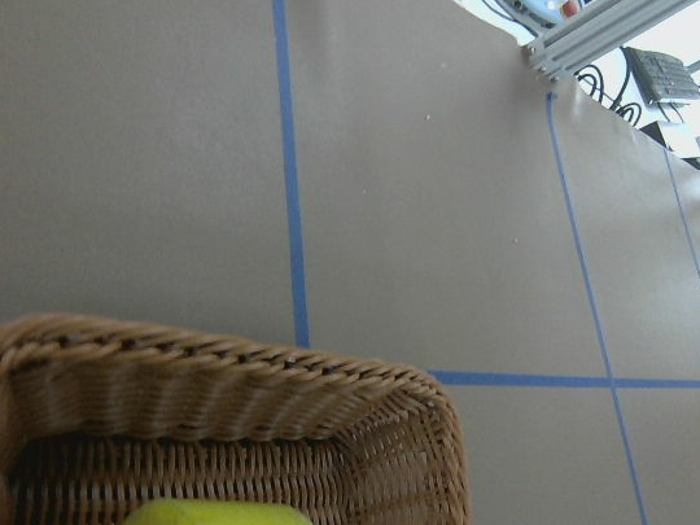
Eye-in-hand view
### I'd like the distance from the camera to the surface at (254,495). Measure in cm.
approximately 30.4 cm

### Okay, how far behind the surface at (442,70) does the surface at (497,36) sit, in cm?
approximately 10.5 cm

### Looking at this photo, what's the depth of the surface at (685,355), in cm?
approximately 78.7 cm

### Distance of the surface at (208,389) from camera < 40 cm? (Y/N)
Y

